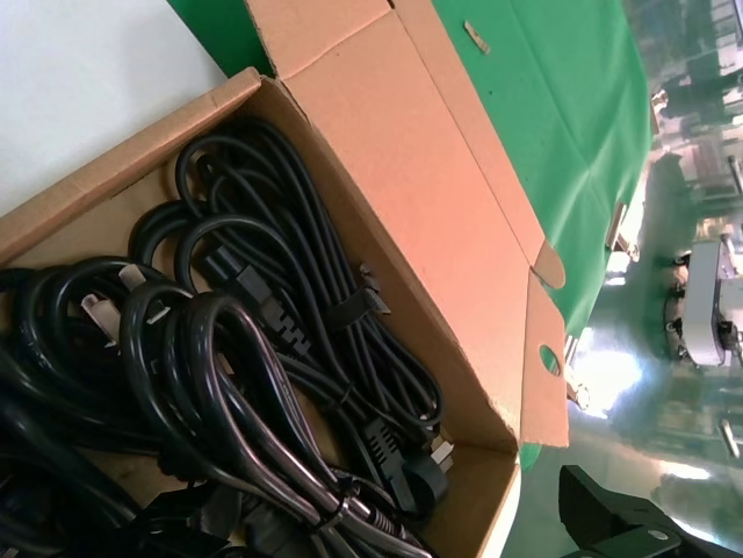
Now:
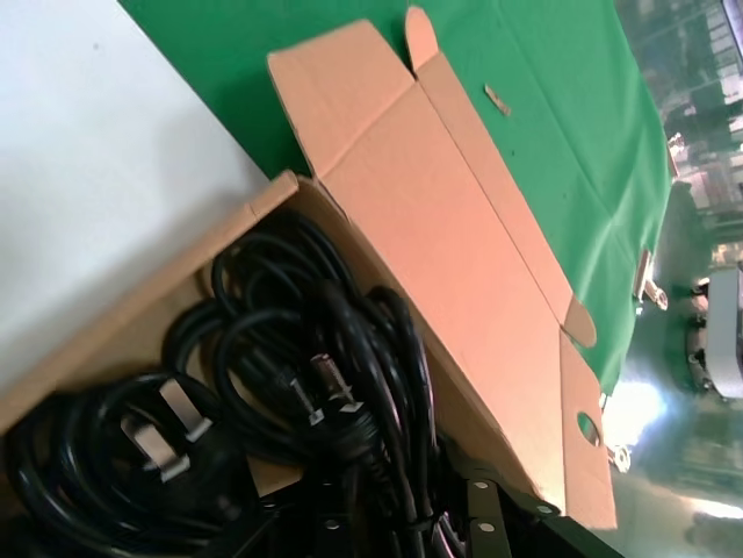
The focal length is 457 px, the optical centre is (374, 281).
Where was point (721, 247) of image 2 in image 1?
[706, 221]
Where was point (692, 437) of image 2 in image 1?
[665, 403]
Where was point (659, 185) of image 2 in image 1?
[640, 140]
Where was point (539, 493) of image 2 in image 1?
[494, 407]
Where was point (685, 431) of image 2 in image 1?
[658, 397]
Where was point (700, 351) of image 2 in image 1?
[678, 320]
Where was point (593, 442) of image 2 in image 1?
[554, 373]
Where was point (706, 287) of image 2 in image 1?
[687, 258]
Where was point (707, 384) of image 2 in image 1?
[682, 351]
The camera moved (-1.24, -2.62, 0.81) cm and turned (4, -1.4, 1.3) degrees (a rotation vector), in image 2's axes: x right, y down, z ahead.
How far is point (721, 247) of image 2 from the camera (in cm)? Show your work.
Match in image 1: (706, 221)
Lens distortion: small
With the camera's turn undone = (706, 221) rotated by (-4, 1.4, -1.3) degrees = (720, 245)
Shift in y = 245 - 247 = -2 px, too small to triangulate
Estimated depth ≈ 361.3 cm
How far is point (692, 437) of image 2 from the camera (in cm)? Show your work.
Match in image 1: (665, 403)
Lens distortion: small
With the camera's turn undone = (665, 403) rotated by (-4, 1.4, -1.3) degrees = (691, 433)
Shift in y = 433 - 437 = -4 px, too small to triangulate
Estimated depth ≈ 275.0 cm
